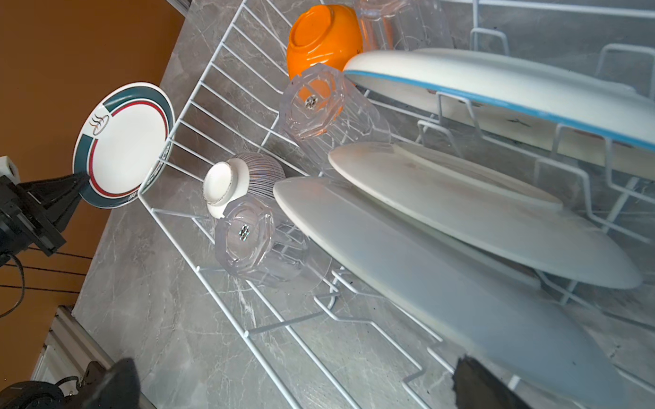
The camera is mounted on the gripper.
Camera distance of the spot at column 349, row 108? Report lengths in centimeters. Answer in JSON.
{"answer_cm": 26.7}
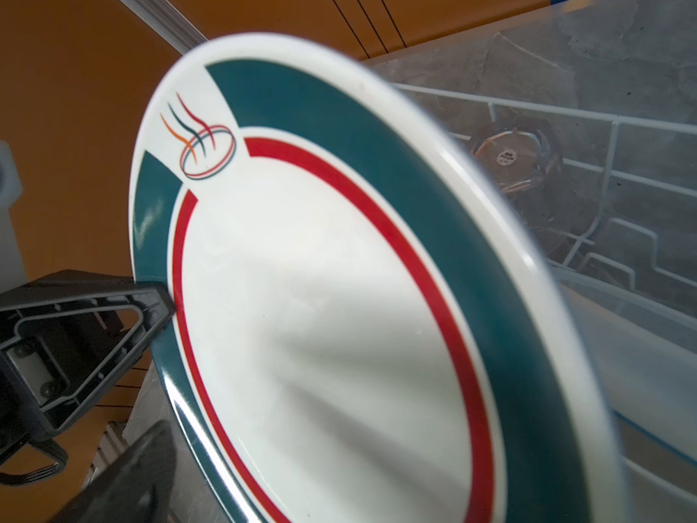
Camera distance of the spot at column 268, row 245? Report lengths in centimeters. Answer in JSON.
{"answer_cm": 10.7}
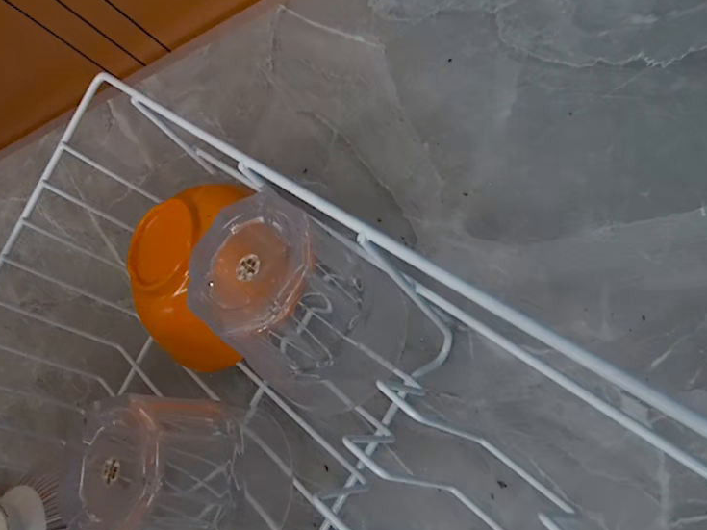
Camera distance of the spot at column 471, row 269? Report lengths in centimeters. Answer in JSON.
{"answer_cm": 35.4}
